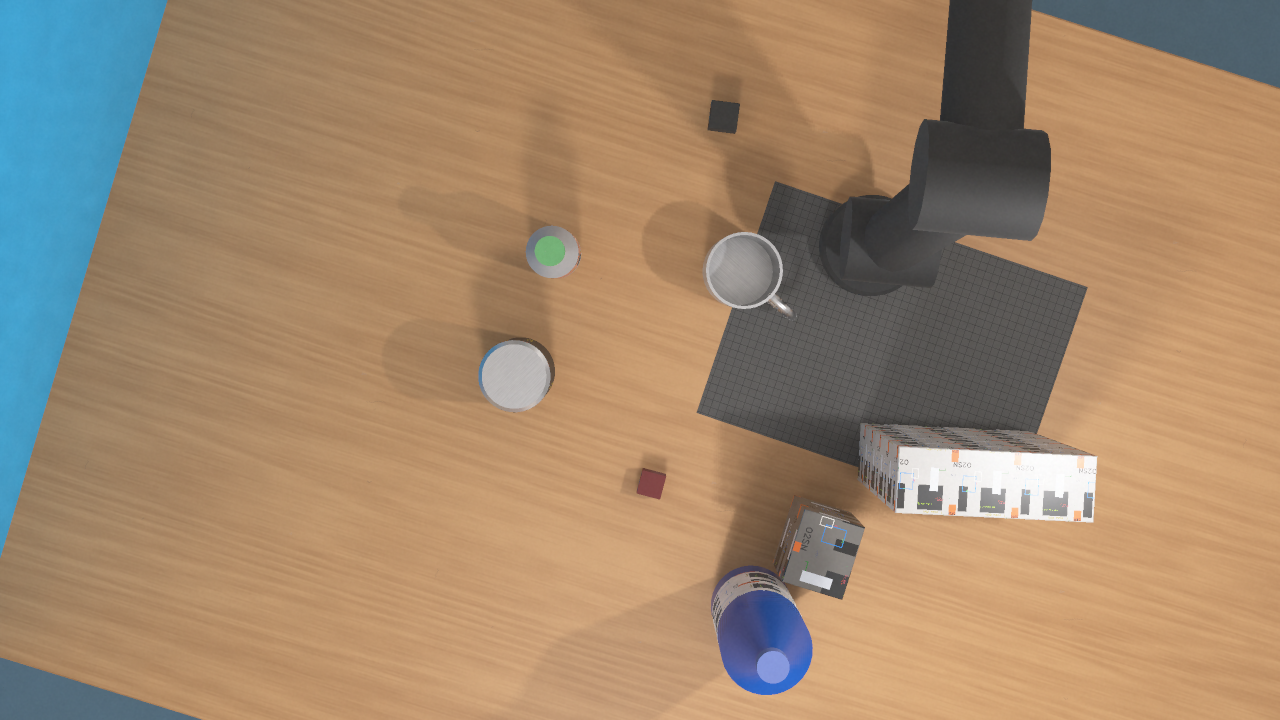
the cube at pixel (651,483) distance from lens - 1.89 m
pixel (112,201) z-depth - 1.90 m
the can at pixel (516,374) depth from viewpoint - 1.80 m
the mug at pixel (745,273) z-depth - 1.90 m
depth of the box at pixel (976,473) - 1.63 m
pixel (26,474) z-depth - 1.91 m
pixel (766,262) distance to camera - 1.90 m
